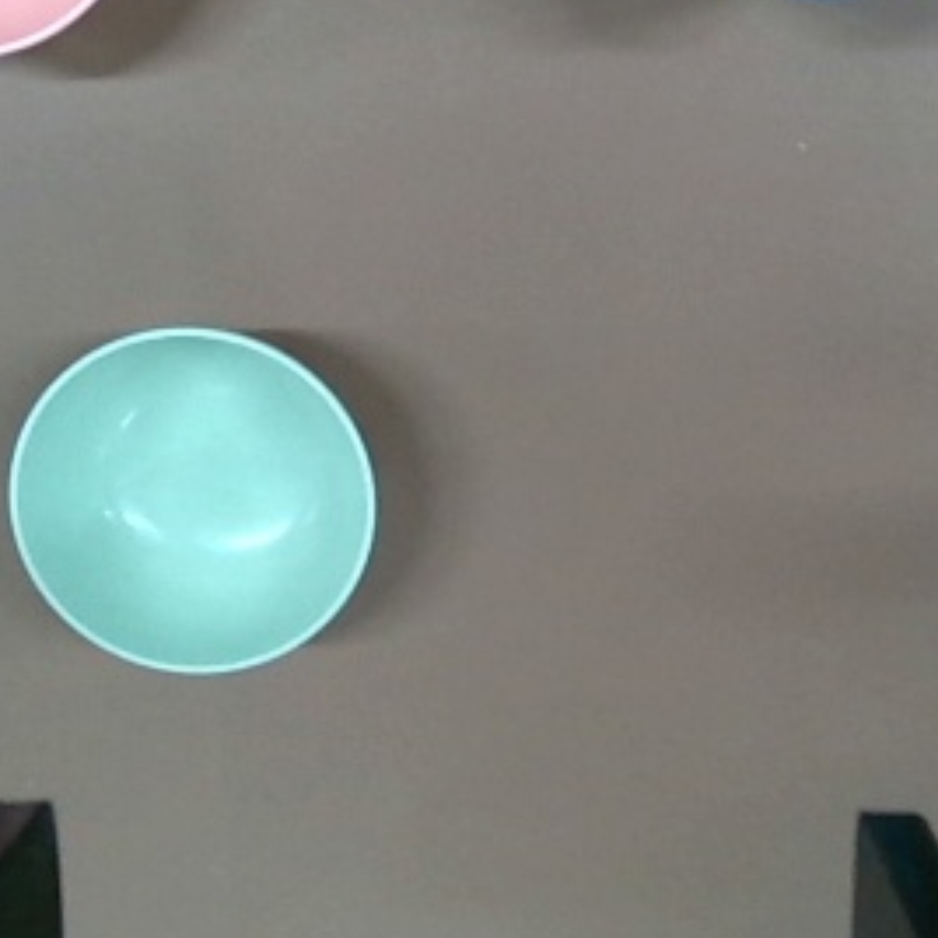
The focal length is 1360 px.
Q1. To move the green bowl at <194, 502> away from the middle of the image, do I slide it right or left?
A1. left

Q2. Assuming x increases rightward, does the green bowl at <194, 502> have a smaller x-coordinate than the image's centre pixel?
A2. yes

